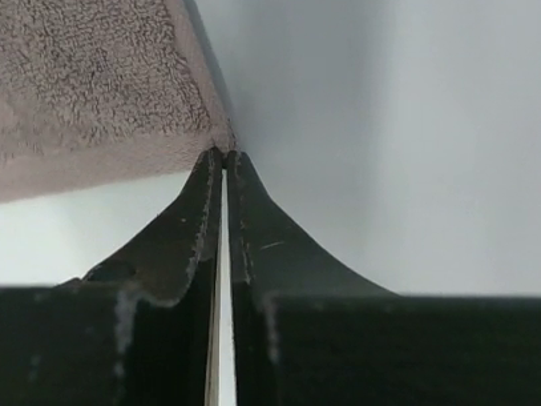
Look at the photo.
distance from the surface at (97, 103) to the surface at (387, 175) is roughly 8.8 cm
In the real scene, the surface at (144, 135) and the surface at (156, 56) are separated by 2.5 cm, point to point.
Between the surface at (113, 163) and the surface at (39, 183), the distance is 3.0 cm.
